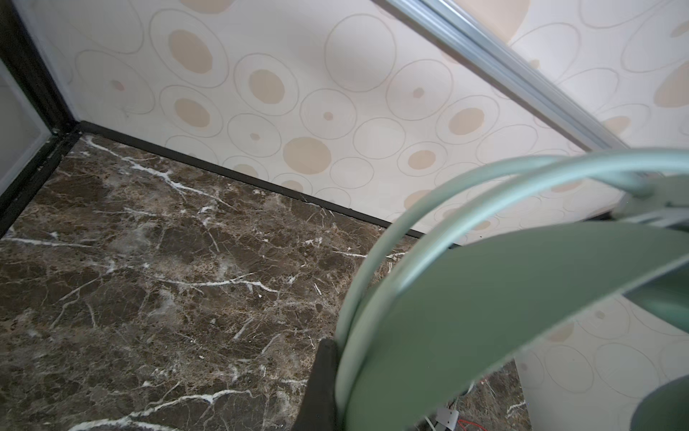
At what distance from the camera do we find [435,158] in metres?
0.516

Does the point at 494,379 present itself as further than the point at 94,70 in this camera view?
Yes

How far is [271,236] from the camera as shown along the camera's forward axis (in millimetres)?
513

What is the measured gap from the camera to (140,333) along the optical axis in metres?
0.359

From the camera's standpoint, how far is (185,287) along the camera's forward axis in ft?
1.338

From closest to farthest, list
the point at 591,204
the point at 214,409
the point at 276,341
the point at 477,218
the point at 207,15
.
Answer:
the point at 477,218 < the point at 207,15 < the point at 214,409 < the point at 276,341 < the point at 591,204

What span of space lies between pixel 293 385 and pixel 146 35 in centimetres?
55.3

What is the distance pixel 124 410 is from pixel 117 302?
0.136 metres

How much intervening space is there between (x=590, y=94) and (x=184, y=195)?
713 millimetres

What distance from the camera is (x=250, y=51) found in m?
0.352

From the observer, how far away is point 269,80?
0.387 metres

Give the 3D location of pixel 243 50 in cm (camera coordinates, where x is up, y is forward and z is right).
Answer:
(22.4, 35.1, -14.3)

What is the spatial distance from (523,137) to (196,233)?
0.635m

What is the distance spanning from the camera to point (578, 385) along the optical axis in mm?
622

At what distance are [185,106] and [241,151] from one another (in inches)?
4.69

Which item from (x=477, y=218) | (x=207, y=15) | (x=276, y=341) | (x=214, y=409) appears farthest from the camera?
(x=276, y=341)

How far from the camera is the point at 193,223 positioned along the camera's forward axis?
45.4cm

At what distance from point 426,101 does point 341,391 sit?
431mm

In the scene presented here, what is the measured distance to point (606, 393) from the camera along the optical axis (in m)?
0.578

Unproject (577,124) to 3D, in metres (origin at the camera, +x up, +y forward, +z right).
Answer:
(0.136, 0.387, 0.380)

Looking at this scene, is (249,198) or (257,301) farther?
(249,198)

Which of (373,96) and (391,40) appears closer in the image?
(391,40)

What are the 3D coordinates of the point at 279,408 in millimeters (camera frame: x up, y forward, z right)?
(-299, 399, -103)
